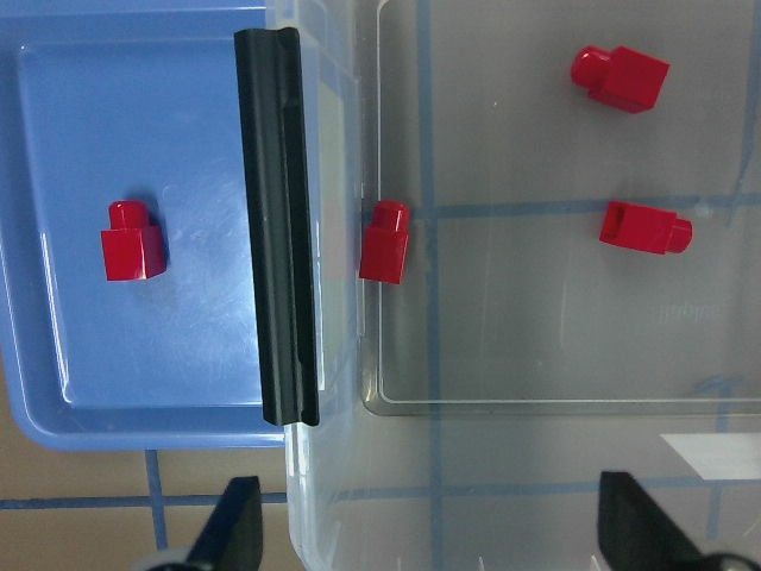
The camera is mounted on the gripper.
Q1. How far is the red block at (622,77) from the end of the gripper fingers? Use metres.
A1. 0.322

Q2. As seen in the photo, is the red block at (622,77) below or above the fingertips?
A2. above

